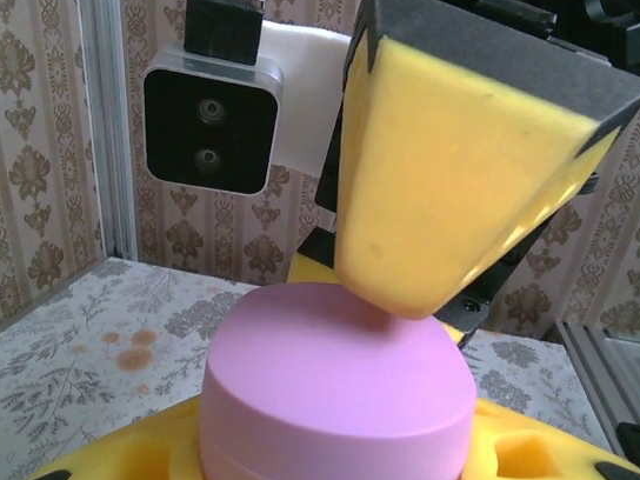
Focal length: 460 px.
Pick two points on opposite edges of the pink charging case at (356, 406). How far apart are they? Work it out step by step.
True span ≈ 3.6 cm
Edge pixels: (200, 406), (474, 406)
Span in the image = 474 - 200 = 274 px
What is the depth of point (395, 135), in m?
0.065
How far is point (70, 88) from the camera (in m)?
0.637
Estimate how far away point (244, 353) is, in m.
0.062
